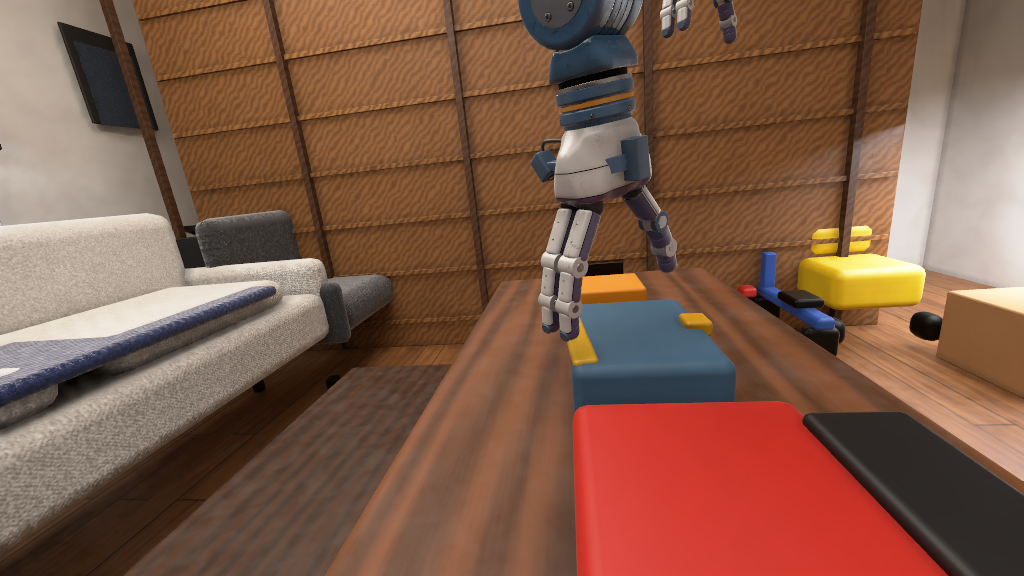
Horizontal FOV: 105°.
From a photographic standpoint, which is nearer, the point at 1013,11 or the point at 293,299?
the point at 293,299

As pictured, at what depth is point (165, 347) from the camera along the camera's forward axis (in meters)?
1.33

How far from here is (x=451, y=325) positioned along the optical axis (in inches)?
107.19

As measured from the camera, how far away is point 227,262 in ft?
7.05

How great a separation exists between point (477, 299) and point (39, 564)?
2055mm

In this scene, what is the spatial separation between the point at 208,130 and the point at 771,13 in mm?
3327

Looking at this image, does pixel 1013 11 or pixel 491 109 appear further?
pixel 1013 11

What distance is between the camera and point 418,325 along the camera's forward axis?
2.75 meters

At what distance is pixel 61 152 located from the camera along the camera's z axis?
98.91 inches

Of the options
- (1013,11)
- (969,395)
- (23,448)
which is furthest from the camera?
(1013,11)

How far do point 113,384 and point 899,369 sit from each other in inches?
121.12

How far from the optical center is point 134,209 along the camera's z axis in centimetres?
291.4

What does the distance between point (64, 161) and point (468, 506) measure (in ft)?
12.19

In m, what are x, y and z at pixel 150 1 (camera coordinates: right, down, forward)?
(-2.177, -1.725, 2.400)

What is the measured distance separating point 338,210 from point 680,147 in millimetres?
2133

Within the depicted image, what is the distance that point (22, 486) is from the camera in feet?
2.99

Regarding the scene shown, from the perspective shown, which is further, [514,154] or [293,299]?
[514,154]

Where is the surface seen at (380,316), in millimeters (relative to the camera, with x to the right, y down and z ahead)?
(-915, 198, 2773)

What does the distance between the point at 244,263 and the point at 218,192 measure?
80.1cm

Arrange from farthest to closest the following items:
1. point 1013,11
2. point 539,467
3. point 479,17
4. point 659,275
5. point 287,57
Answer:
1. point 1013,11
2. point 287,57
3. point 479,17
4. point 659,275
5. point 539,467

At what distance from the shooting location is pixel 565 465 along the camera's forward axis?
312mm

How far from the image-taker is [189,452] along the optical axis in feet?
6.00

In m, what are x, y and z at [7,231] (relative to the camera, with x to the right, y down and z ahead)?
(-1.858, -0.208, 1.468)
